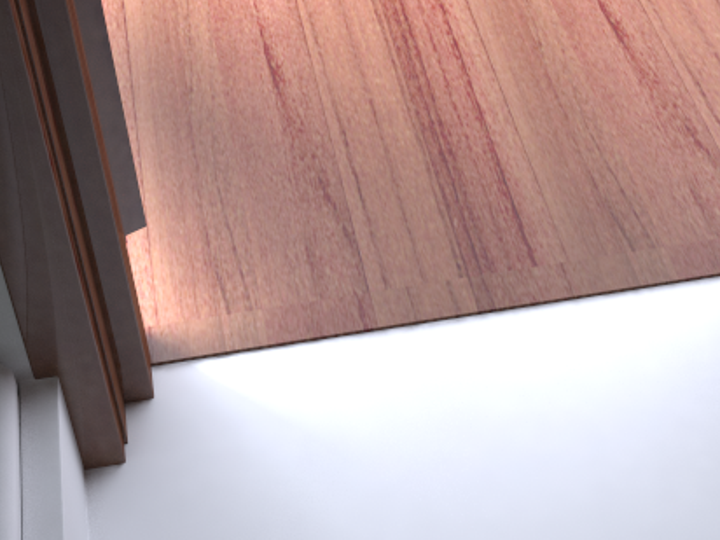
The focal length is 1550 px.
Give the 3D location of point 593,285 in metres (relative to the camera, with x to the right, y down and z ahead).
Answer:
(0.24, 0.02, 1.61)

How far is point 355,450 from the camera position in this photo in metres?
1.47

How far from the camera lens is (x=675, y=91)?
1843 millimetres

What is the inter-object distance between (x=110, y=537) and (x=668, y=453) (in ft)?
1.70

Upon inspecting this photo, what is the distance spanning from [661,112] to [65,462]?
85 cm

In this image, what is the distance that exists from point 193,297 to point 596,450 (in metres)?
0.46

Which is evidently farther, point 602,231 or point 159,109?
point 159,109

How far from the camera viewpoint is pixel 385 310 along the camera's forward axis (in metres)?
1.60

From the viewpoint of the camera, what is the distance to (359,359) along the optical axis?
1555mm

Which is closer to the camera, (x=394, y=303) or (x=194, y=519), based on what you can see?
(x=194, y=519)

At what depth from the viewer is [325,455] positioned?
147 cm

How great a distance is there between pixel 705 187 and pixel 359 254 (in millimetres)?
397

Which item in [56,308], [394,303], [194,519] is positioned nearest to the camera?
[56,308]

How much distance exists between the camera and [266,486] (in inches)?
56.8

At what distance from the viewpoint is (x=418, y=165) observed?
177 centimetres

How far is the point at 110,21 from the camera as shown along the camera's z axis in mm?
2006

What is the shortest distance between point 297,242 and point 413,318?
17cm

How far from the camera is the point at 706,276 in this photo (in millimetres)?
1610

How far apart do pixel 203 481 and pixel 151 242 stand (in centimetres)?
34

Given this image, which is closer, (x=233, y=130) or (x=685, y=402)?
(x=685, y=402)

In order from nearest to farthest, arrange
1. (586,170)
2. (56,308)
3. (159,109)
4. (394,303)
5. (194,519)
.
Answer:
(56,308) → (194,519) → (394,303) → (586,170) → (159,109)

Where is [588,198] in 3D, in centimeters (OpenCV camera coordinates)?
(25, -8, 171)

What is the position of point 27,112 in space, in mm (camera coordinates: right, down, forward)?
(-249, -118, 1193)
